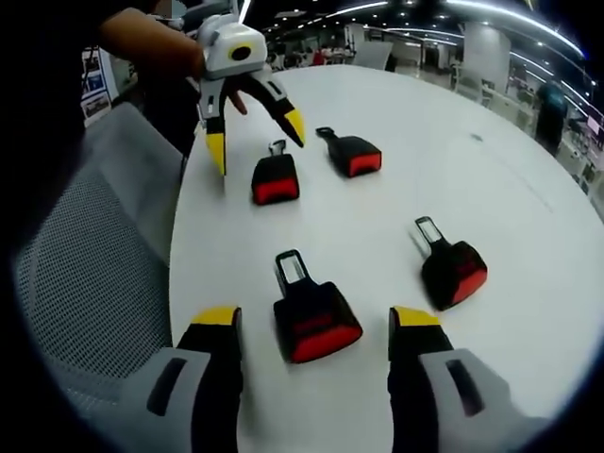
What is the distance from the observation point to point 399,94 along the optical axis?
524mm

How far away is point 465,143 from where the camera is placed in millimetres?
291

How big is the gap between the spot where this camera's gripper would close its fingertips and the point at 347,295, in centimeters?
3.6

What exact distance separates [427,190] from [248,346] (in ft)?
0.829

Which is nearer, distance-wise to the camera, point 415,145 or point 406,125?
point 415,145

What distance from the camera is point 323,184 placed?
239 mm

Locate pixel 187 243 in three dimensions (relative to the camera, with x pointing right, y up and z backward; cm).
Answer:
(-14.2, -2.3, -20.3)

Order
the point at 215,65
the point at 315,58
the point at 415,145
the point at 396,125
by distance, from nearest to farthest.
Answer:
the point at 215,65 → the point at 415,145 → the point at 396,125 → the point at 315,58

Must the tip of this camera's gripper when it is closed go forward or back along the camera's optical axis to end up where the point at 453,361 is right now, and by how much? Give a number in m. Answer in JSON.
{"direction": "back", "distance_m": 0.080}

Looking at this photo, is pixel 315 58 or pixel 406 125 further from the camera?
pixel 315 58

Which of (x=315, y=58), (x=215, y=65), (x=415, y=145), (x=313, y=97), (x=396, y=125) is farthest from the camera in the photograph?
(x=315, y=58)

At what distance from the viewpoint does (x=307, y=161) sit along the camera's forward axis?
0.904ft

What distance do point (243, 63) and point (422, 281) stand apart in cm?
30.1

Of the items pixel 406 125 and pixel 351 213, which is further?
pixel 406 125

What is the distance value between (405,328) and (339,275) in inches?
3.41

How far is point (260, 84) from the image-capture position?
20.3cm

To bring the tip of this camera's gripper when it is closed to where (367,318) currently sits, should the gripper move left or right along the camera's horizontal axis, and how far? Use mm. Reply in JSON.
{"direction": "right", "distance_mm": 41}

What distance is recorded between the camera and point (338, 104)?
1.481 feet

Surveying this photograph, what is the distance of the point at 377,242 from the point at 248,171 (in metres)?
0.207

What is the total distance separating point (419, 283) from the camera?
144mm

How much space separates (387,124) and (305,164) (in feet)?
0.713

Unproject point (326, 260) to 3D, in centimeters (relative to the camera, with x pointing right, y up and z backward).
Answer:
(1.5, -3.2, -17.2)

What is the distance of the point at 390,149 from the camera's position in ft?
0.919

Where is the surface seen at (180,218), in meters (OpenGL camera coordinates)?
(-0.174, 0.008, -0.233)

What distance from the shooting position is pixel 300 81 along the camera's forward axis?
2.552ft

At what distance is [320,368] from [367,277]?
3.22 inches

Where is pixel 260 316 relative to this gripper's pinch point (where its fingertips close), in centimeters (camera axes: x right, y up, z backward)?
(-4.2, -1.2, -1.9)
